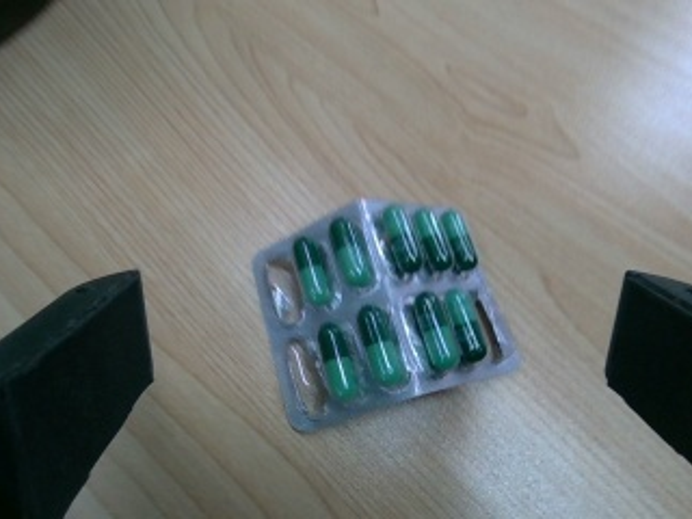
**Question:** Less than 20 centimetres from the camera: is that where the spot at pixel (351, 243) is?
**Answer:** Yes

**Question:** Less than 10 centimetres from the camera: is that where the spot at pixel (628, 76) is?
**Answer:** No

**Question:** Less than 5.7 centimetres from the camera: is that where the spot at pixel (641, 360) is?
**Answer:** No

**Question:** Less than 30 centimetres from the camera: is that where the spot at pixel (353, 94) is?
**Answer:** Yes

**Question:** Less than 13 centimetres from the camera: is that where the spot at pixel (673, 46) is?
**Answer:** No

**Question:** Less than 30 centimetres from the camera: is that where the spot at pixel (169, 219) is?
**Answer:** Yes

